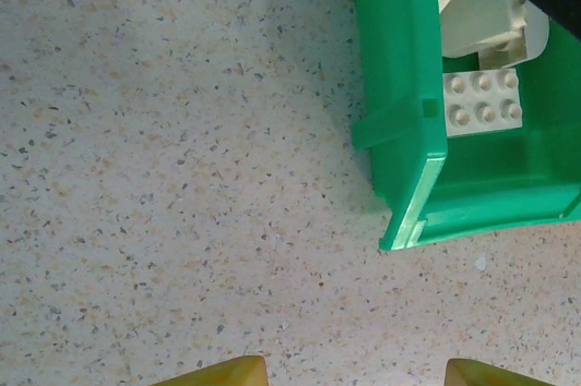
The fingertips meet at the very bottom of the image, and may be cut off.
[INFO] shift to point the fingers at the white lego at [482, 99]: right 6cm and up 3cm
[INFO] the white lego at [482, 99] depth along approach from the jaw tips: 16cm
